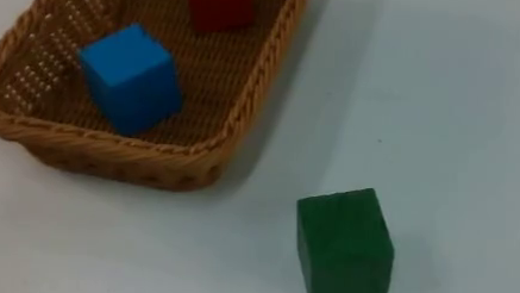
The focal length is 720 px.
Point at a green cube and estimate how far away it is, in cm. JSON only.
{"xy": [345, 243], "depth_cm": 41.7}
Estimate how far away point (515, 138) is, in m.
0.535
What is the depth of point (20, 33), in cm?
52.5
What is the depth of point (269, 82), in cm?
49.0
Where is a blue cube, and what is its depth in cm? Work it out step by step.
Position in the image: (131, 74)
Edges: (110, 34), (155, 124)
Size in the image = √((155 - 110)² + (124 - 34)²) = 101 px
Actual size ≈ 7.0 cm
Depth = focal length × actual size / size in the image = 720 × 7.0 / 101 = 49.9 cm
